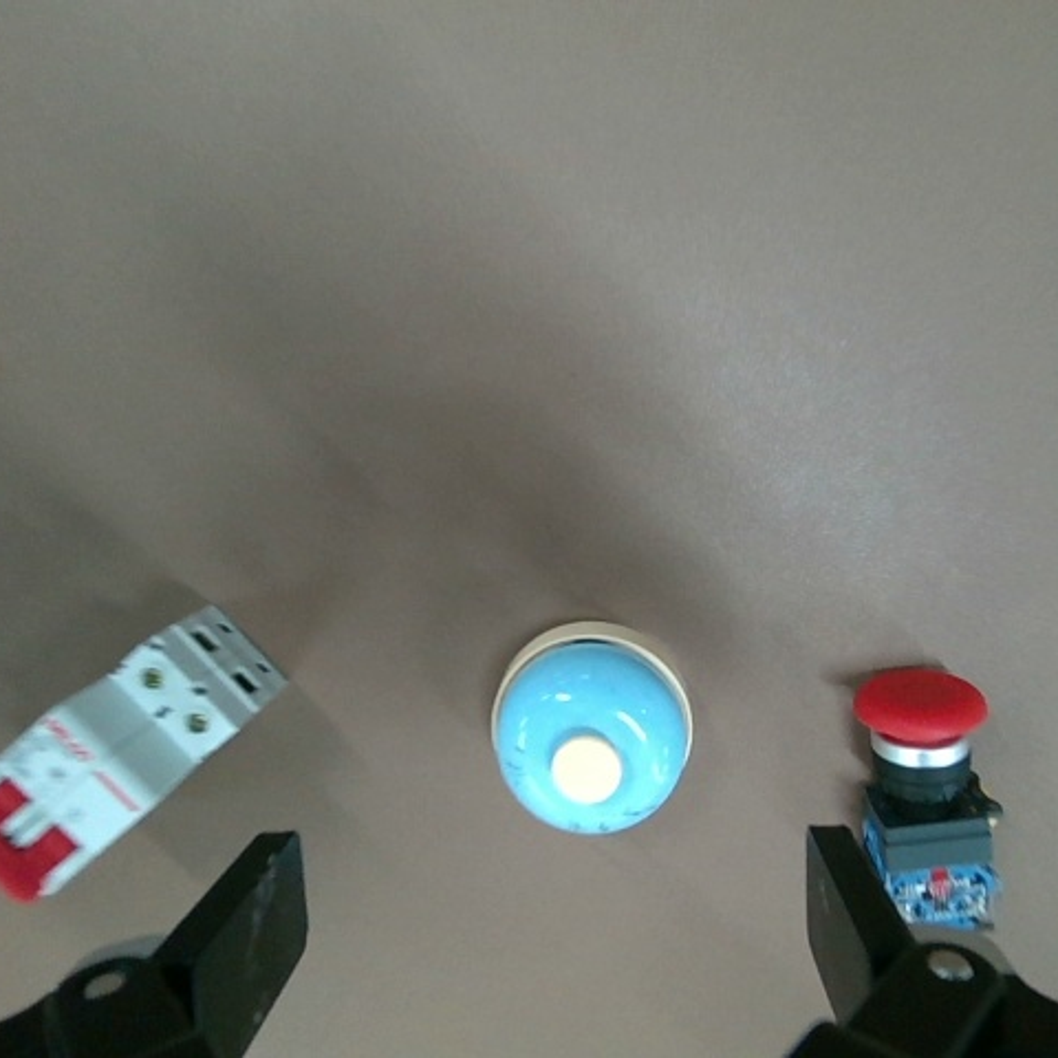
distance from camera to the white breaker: 22 cm
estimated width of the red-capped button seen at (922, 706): 4 cm
